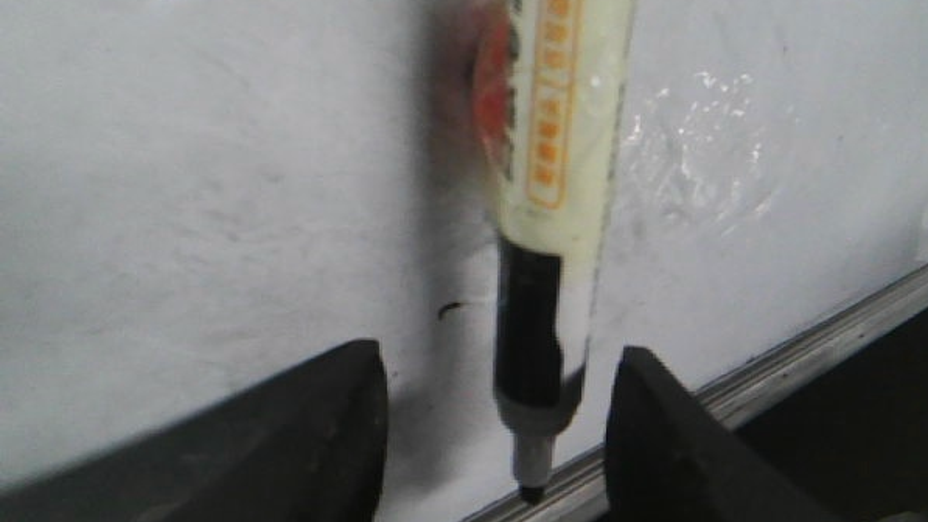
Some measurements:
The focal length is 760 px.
1. After a 6 cm push forward along its pointing axis, is the end effector still shy of the tiny black dash at pixel column 451, row 306?
A: Yes B: No
B
2. In the wrist camera image, what side-to-side and up-down translation aligns the tool tip with the marker at pixel column 568, row 73?
A: 0.8 cm right, 5.3 cm up B: 0.8 cm right, 5.3 cm down
A
3. How much should the claw move across and up or down to aim at the tiny black dash at pixel column 451, row 306, in cm?
0.8 cm left, 0.3 cm up
